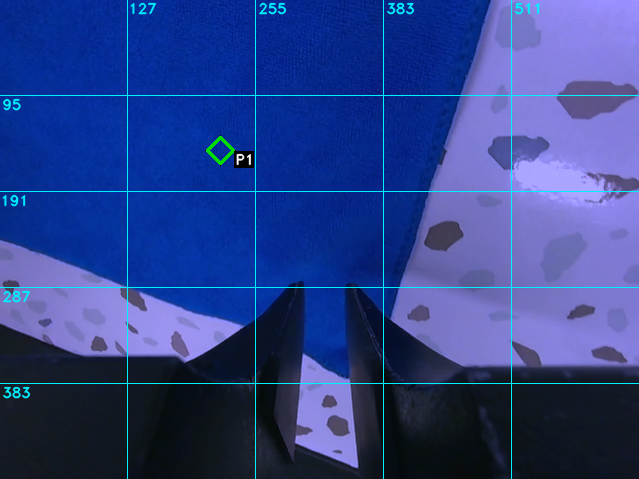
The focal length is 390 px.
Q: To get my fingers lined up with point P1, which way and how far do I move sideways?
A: About 4.4 cm left.
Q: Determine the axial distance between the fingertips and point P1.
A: About 5.5 cm, forward only.
